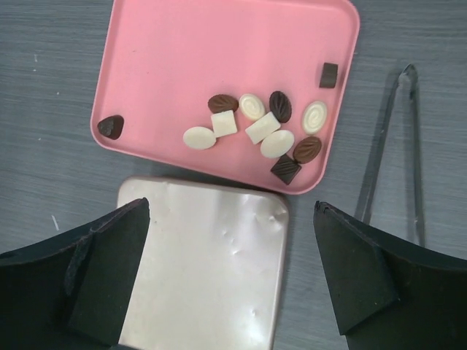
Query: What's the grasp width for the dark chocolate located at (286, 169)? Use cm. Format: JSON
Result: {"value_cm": 2.6}
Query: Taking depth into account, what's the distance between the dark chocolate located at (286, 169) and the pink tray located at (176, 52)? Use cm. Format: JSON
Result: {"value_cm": 20.3}
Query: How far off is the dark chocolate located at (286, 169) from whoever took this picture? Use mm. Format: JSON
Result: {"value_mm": 314}
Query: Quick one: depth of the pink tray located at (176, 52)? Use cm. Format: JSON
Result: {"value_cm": 36.0}
